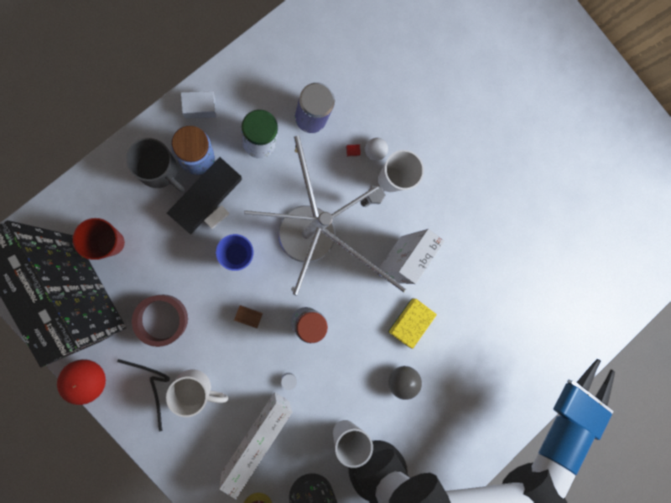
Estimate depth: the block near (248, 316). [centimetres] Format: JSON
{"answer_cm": 108.5}
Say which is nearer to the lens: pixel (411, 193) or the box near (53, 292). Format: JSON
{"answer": "box near (53, 292)"}
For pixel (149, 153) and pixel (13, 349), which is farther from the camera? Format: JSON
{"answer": "pixel (13, 349)"}
